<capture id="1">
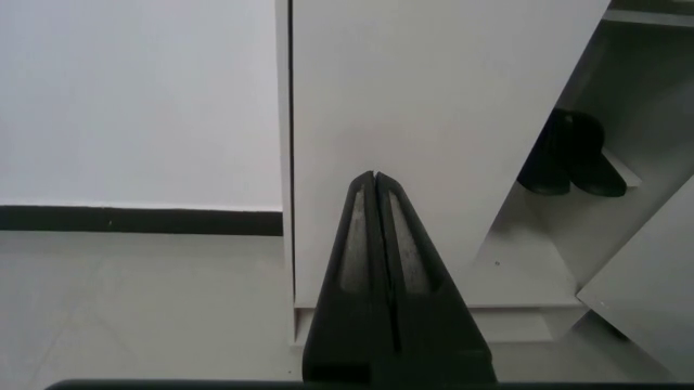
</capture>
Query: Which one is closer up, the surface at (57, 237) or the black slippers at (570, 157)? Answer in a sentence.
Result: The black slippers at (570, 157) are closer.
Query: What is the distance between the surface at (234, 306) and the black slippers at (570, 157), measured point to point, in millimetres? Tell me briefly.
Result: Roughly 540 millimetres.
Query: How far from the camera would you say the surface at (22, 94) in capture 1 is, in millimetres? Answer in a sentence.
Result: It's roughly 506 millimetres from the lens.
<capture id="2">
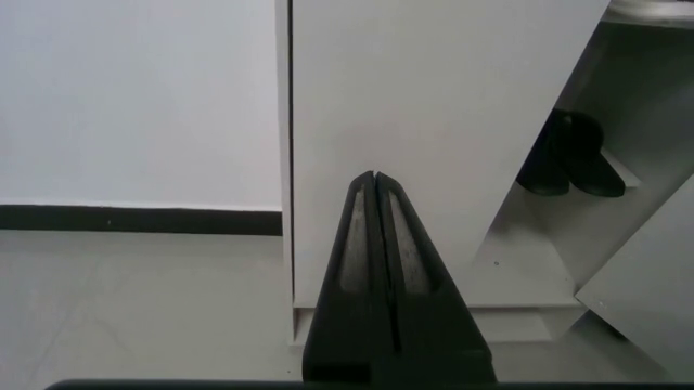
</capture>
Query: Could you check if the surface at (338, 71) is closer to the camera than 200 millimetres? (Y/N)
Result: N
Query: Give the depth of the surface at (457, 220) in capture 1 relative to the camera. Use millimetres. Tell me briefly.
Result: 370 millimetres.
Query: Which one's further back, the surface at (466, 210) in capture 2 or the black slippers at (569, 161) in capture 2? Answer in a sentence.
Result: The more distant is the black slippers at (569, 161) in capture 2.
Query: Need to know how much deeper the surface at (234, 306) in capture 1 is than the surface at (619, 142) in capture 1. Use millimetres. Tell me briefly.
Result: Roughly 118 millimetres farther from the camera.
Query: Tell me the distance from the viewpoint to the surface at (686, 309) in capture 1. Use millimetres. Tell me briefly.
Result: 407 millimetres from the camera.
